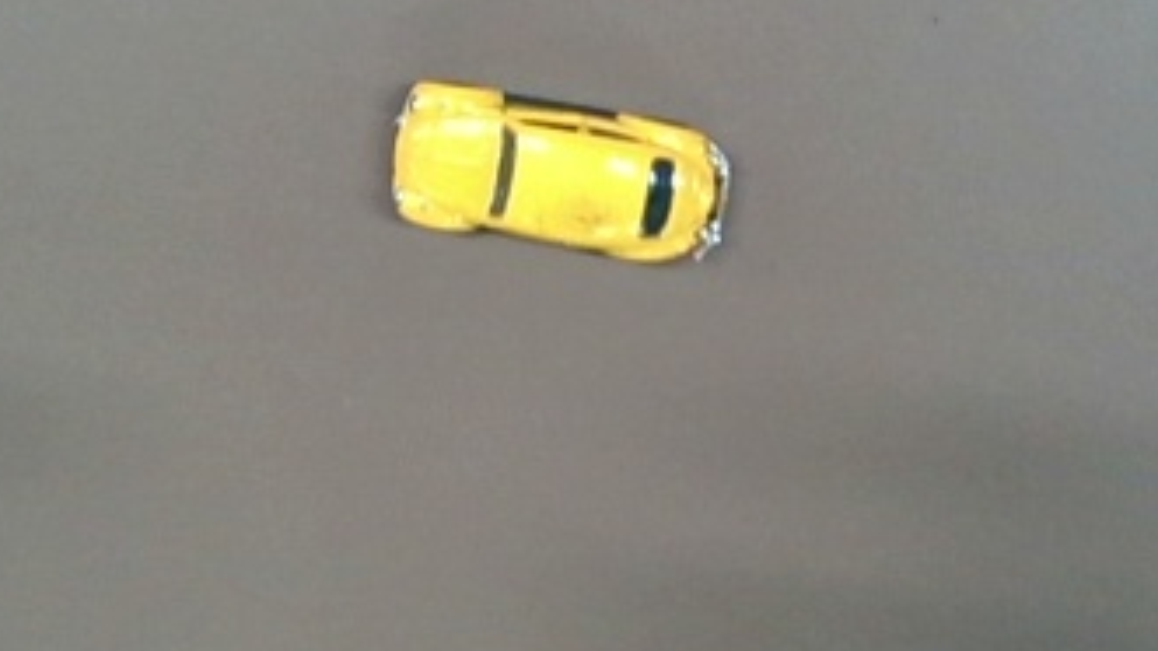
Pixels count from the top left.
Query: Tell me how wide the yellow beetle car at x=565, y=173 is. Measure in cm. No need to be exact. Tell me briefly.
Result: The yellow beetle car at x=565, y=173 measures 4 centimeters across.
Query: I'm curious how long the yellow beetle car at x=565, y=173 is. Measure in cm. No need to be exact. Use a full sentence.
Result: The estimate for the length of the yellow beetle car at x=565, y=173 is 11 centimeters.
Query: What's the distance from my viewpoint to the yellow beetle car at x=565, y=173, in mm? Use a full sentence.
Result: Relative to the camera, the yellow beetle car at x=565, y=173 sits at a depth of 422 millimeters.
